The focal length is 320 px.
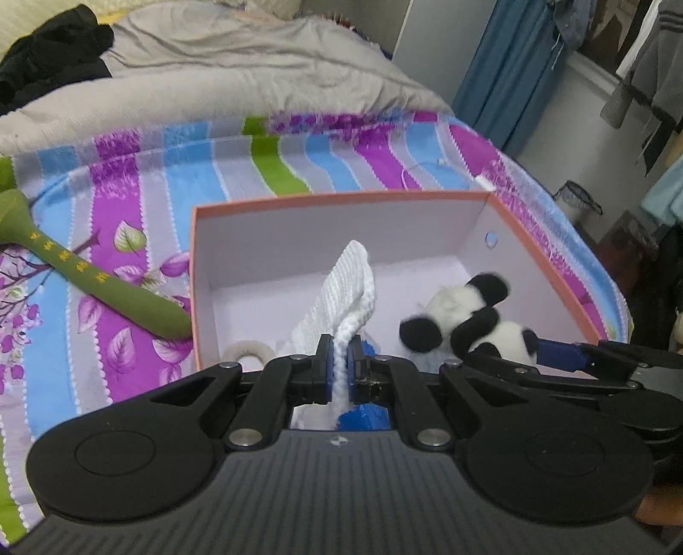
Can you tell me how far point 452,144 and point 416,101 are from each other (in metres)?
0.179

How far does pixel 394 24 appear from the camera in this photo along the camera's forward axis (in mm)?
1373

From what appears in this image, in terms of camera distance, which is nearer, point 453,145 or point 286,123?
point 286,123

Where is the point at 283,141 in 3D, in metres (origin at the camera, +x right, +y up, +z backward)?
(-0.094, 0.209, -0.489)

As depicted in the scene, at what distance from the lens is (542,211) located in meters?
0.532

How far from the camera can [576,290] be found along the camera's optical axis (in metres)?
0.426

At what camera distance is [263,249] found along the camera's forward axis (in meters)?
0.304

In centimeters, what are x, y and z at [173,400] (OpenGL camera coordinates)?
(-4.4, -3.5, -7.2)

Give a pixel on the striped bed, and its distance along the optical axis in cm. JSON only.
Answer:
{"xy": [278, 158], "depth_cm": 48.6}

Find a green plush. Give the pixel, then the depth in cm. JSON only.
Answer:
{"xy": [86, 273], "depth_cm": 26.9}

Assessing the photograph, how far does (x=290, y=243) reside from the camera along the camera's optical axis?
0.312 meters

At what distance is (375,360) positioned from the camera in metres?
0.106

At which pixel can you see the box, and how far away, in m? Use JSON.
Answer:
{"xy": [342, 197], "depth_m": 0.292}

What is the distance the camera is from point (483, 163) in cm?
59.2

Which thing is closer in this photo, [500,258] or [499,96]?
[500,258]

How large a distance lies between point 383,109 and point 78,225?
61.7cm

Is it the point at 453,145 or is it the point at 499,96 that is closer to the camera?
the point at 453,145

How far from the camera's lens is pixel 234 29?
2.191ft

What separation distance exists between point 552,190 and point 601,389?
225.0 centimetres

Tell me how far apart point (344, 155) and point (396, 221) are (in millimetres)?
245
